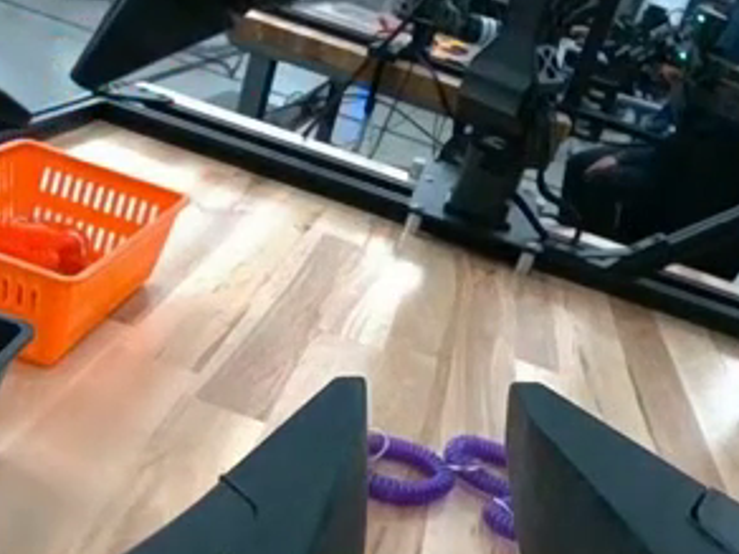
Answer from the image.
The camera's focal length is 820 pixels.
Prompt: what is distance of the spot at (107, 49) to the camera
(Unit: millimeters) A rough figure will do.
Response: 392 mm

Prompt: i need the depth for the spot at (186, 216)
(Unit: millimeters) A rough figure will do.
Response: 628 mm

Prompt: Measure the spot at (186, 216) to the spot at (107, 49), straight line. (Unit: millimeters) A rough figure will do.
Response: 244 mm

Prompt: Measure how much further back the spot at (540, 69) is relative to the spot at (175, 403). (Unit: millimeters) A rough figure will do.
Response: 286 mm

